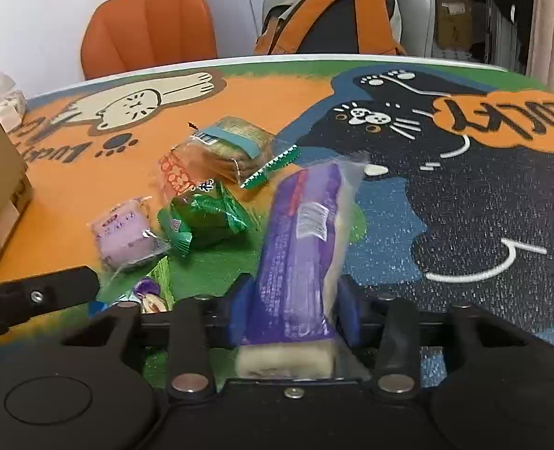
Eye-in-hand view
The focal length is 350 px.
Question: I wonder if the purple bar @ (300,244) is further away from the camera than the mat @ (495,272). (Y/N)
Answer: N

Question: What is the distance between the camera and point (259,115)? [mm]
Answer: 325 mm

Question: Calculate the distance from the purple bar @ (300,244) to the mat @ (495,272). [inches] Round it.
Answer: 4 in

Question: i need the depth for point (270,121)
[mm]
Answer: 312 mm

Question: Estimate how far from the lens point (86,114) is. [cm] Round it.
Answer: 46 cm

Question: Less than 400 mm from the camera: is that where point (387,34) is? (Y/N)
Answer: N

